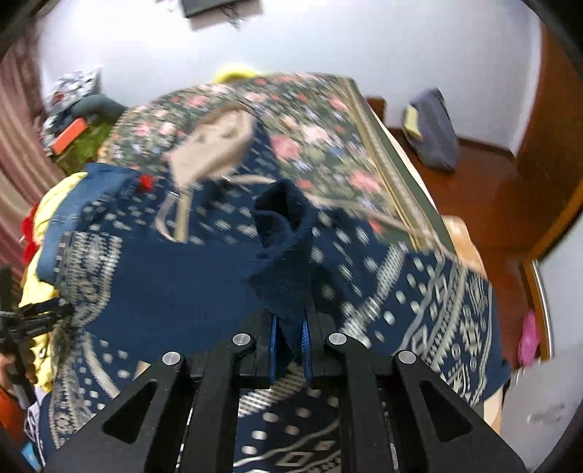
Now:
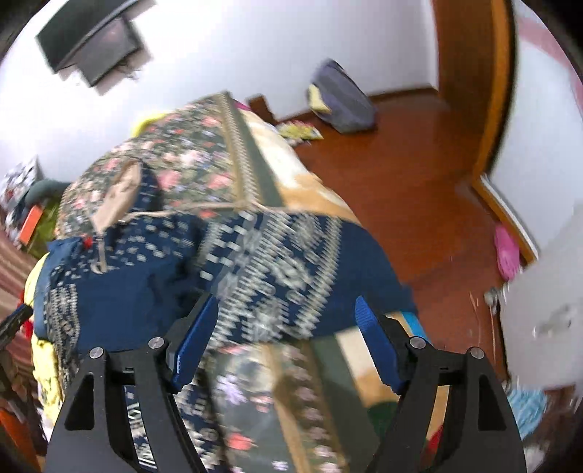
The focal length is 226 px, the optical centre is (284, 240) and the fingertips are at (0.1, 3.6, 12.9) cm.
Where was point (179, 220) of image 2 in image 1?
[351, 222]
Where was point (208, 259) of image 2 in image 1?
[395, 297]
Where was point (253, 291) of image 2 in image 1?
[445, 353]
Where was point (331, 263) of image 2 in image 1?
[490, 333]
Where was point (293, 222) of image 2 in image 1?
[471, 281]
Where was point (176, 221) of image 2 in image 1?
[337, 219]
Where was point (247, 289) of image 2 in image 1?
[440, 349]
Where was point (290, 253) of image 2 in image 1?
[472, 316]
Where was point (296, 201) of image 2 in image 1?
[461, 252]
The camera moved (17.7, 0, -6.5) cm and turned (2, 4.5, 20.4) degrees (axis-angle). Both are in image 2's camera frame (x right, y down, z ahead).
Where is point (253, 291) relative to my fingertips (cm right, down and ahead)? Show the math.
Same point in image 1: (445, 353)
Lens distortion: too large to triangulate
Depth by eye ≈ 20.6 cm
Right of the camera ≈ -2.9 cm
Down from the camera ≈ 4.8 cm
From the fingertips = (right, down, depth) − fingertips = (-2.9, 4.8, 20.6) − (0.1, 3.6, 12.9) = (-3.0, 1.2, 7.7) cm
Between the fingers? no
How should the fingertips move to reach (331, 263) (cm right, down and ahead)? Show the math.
Same point in image 1: (490, 333)
Lens distortion: too large to triangulate
Depth by eye ≈ 22.5 cm
Right of the camera ≈ 4.8 cm
Down from the camera ≈ 2.4 cm
From the fingertips = (right, down, depth) − fingertips = (4.8, 2.4, 22.5) − (0.1, 3.6, 12.9) = (4.7, -1.2, 9.6) cm
Between the fingers? no
